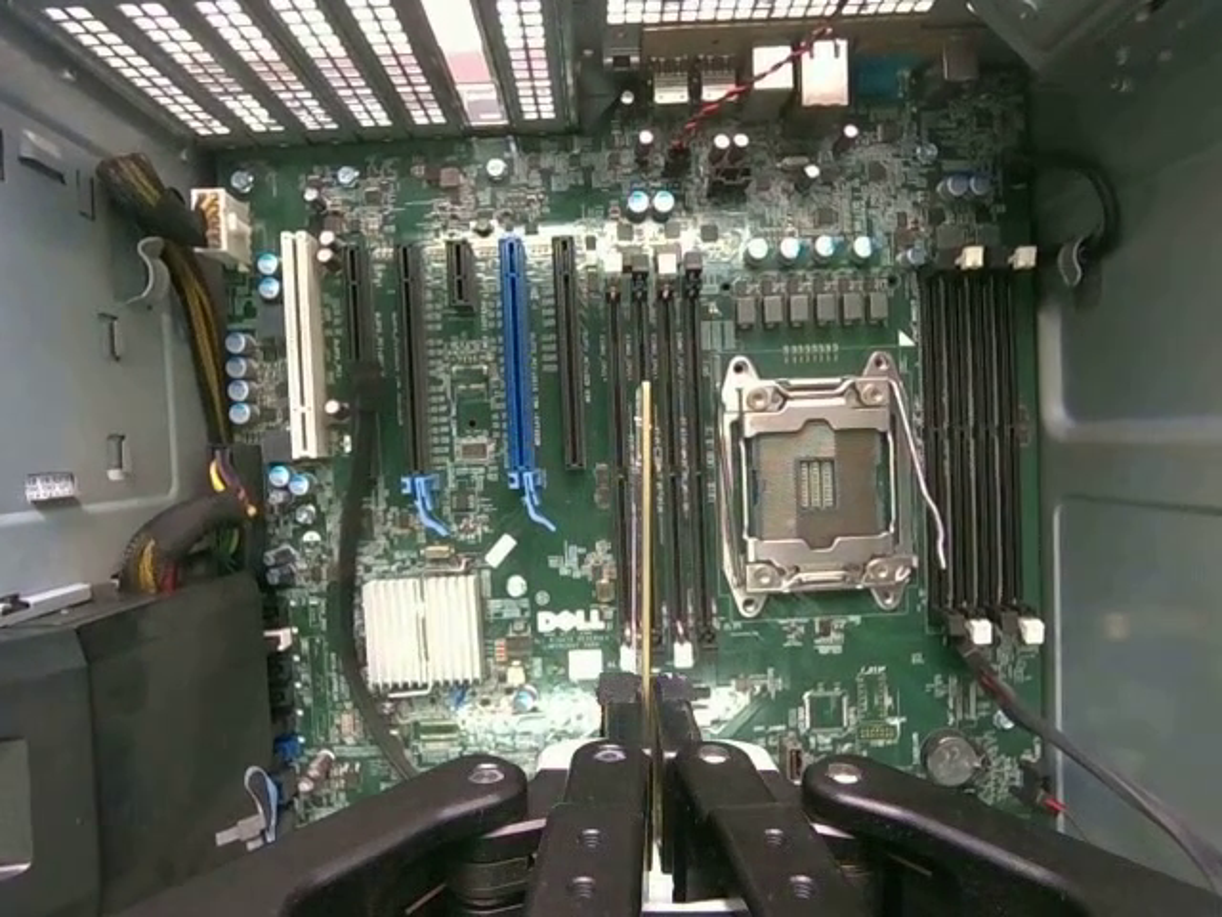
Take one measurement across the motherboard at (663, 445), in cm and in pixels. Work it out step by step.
True size: about 30.6 cm
Endpoints: (265, 461), (1032, 431)
Size in the image = sqrt((1032 - 265)^2 + (461 - 431)^2) = 768 px
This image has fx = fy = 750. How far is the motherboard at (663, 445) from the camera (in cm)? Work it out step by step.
Distance = focal length * true size / size in the image = 750 * 30.6 / 768 = 29.9 cm
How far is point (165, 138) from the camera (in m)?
0.27
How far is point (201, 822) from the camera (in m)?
0.23
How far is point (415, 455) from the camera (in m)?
0.30
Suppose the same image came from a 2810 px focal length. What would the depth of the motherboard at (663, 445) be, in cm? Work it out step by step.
Distance = focal length * true size / size in the image = 2810 * 30.6 / 768 = 112.0 cm
